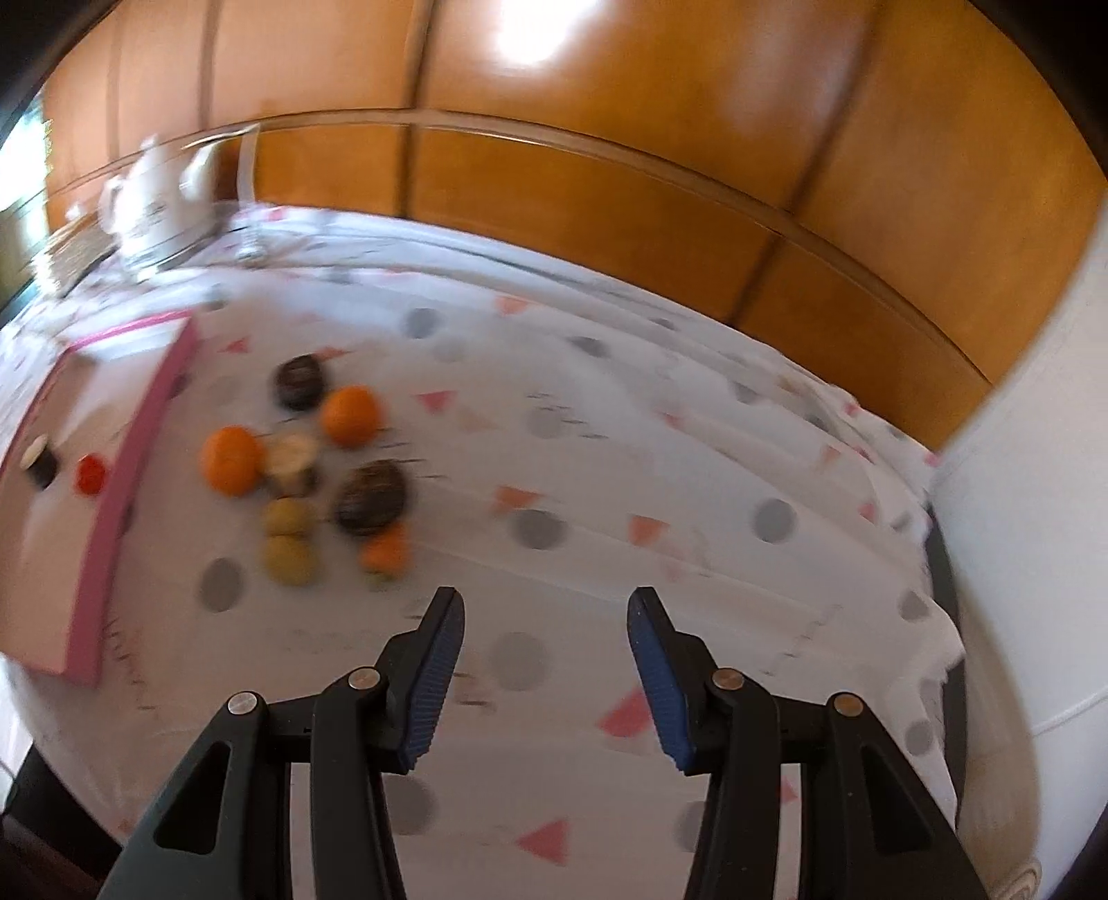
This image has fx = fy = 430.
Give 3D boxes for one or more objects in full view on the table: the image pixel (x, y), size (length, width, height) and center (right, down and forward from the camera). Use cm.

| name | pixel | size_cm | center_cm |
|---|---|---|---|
| orange fruit | [232, 458] | [4.3, 3.0, 3.3] | [-18.4, 0.7, 19.5] |
| orange fruit | [386, 555] | [2.7, 2.5, 1.5] | [-8.6, 5.2, 20.0] |
| orange fruit | [351, 416] | [3.6, 2.6, 3.2] | [-12.2, -1.8, 23.7] |

